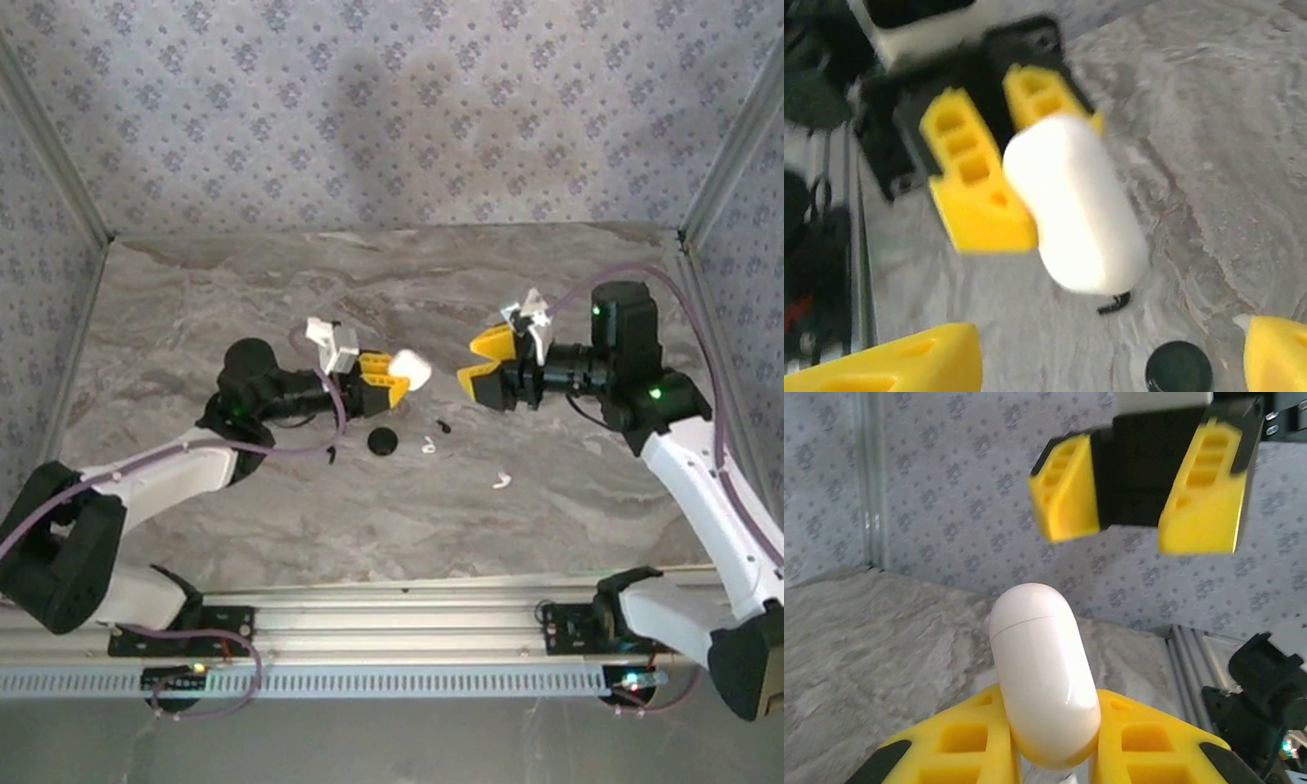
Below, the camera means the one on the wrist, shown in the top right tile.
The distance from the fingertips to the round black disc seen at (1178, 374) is 0.296 m.
